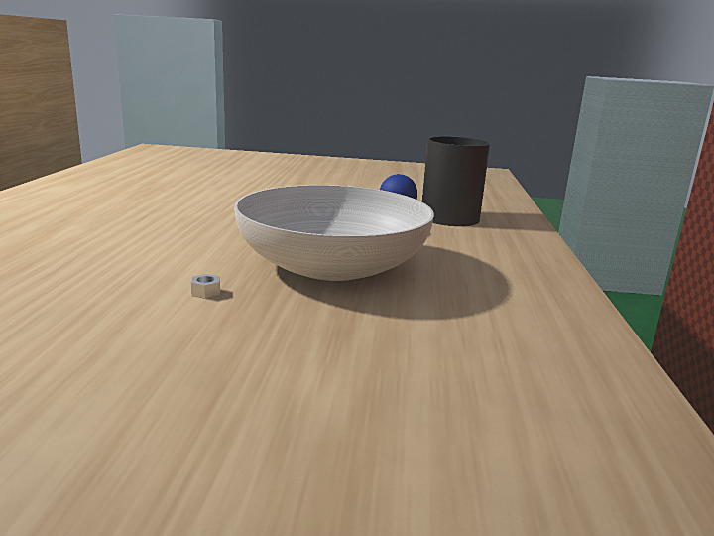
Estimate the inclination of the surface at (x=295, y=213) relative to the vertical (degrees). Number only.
36
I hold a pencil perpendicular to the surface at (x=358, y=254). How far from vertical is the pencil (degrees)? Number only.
72
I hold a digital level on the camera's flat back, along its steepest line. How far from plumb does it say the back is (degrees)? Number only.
20
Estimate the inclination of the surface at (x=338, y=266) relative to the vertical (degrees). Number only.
38
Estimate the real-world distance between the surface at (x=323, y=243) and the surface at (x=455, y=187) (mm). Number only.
249
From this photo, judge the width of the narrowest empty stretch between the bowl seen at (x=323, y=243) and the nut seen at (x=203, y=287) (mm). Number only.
33
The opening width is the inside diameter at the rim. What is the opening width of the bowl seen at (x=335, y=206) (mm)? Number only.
153
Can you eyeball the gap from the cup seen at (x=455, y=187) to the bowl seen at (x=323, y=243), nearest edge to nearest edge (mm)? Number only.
99
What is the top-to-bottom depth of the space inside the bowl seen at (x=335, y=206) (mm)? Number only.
47
